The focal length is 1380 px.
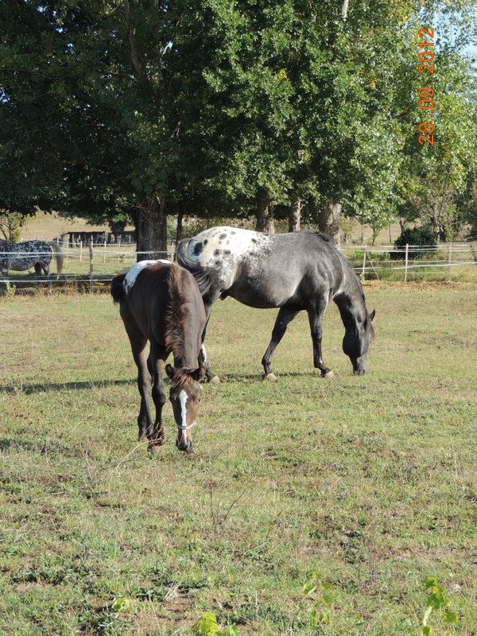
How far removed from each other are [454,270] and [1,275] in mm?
18699

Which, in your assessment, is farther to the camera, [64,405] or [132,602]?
[64,405]

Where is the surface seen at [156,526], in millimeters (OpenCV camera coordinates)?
(-574, 1456, 9609)

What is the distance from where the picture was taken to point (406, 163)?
163 feet

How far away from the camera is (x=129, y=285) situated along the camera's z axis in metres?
14.8

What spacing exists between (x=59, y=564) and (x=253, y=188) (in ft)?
117

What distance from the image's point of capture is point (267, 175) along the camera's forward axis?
1703 inches

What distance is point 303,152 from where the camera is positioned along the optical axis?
48.2 metres

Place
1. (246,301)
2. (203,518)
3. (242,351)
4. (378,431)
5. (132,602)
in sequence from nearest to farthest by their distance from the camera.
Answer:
(132,602) < (203,518) < (378,431) < (246,301) < (242,351)

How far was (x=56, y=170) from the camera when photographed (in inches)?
1885

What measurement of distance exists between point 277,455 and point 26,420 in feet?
12.0

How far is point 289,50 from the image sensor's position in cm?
4359

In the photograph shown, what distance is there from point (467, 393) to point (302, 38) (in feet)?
87.3

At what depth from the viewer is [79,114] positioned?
159 ft

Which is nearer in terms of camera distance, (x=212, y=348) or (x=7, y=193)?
(x=212, y=348)

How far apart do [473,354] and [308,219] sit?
127ft

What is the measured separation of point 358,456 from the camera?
12867 mm

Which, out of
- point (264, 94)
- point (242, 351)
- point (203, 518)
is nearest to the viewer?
point (203, 518)

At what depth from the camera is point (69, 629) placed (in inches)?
275

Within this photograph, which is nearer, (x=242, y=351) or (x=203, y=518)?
(x=203, y=518)

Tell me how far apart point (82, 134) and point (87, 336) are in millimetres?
20923

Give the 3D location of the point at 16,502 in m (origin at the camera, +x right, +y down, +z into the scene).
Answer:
(-1.71, 1.42, 10.63)

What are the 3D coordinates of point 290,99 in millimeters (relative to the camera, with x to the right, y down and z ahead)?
(1687, -7069, 44625)
